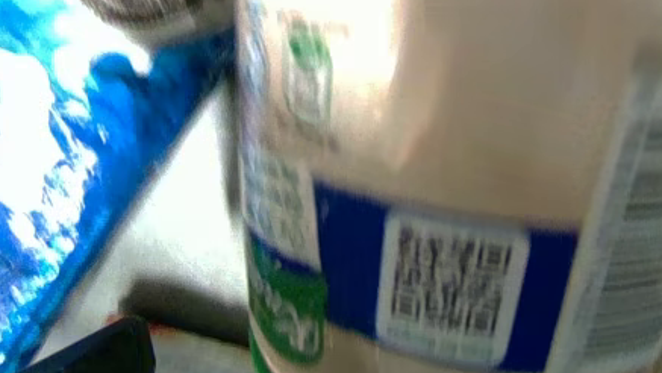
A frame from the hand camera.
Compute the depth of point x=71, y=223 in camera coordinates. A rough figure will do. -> 11 centimetres from the camera.
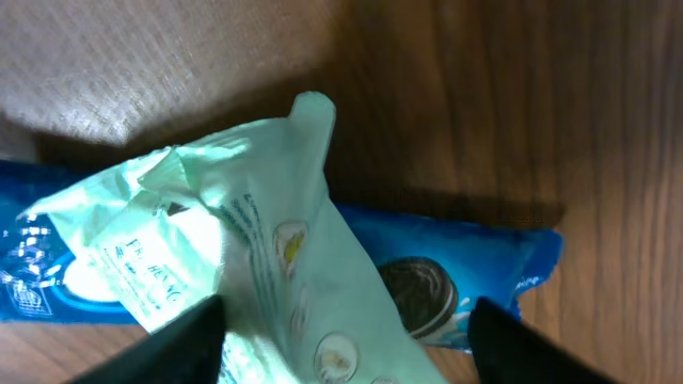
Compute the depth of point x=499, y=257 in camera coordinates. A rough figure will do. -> 12 centimetres from the camera.
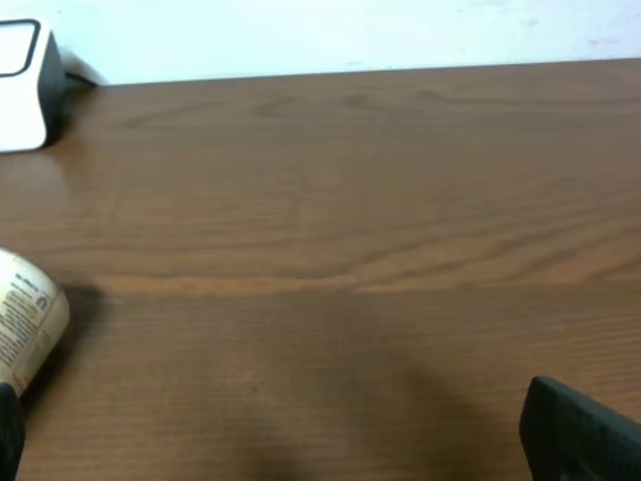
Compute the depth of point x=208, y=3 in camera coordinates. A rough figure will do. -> 50 centimetres from the camera.
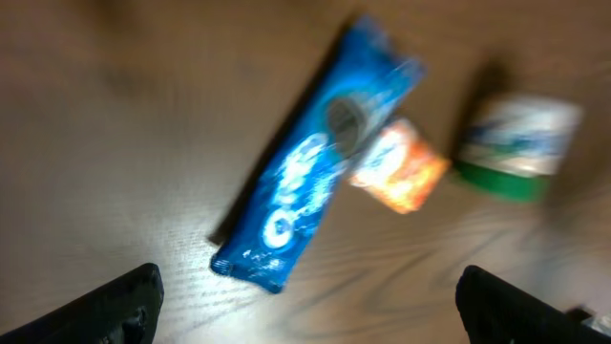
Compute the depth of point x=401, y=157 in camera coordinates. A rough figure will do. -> 27 centimetres from the camera.
